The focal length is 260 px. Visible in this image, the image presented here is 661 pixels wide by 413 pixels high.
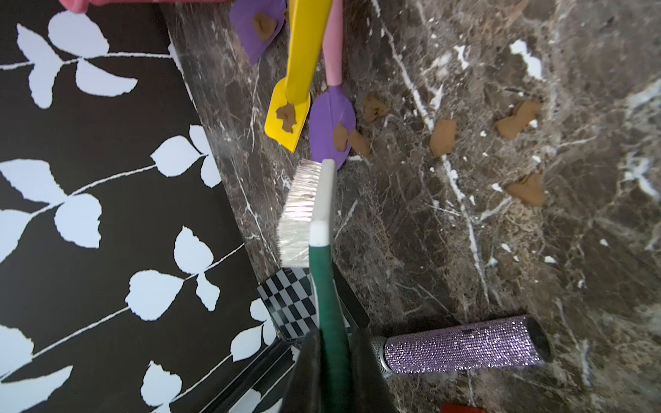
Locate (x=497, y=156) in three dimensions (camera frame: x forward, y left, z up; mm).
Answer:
(212, -139, 39)

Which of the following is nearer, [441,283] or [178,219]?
[441,283]

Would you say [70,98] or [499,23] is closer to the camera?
[499,23]

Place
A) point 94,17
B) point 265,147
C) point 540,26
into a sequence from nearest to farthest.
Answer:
point 540,26
point 265,147
point 94,17

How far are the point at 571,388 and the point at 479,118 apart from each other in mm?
249

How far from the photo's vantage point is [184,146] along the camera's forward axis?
566mm

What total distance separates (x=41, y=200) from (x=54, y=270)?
11.0 cm

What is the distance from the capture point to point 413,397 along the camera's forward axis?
40.5 centimetres

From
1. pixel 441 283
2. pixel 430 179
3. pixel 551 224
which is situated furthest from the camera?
pixel 441 283

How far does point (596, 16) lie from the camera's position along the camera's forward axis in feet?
0.493

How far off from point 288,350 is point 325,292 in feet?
2.370

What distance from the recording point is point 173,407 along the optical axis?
0.560 metres

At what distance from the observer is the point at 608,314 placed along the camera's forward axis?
8.00 inches

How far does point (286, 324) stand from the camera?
21.87 inches

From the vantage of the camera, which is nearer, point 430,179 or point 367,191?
point 430,179

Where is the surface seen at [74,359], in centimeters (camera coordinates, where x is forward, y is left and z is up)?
(44.9, 43.9, -24.6)

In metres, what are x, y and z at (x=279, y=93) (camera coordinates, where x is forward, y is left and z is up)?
(0.339, 0.069, 0.142)

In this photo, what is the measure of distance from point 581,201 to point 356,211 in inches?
8.42

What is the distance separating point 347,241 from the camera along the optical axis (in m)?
0.375

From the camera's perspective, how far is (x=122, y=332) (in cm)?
49.5

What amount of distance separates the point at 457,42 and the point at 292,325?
1.707 feet

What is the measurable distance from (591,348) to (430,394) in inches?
8.69

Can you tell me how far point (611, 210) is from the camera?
179 mm
